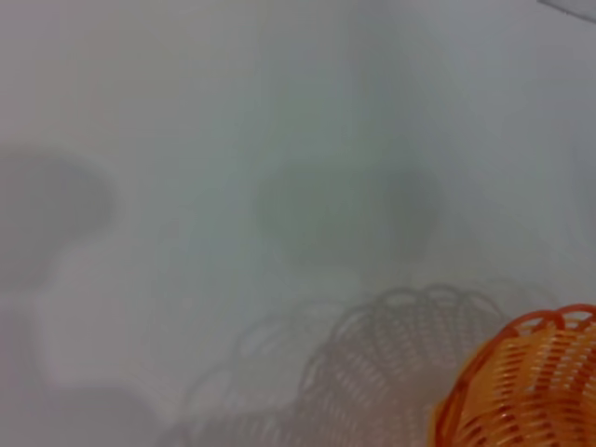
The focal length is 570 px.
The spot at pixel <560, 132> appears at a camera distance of 387 mm.
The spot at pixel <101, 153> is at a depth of 225 mm.
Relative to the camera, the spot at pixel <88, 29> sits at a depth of 236 mm.
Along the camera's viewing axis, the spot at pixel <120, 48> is 241 mm out.
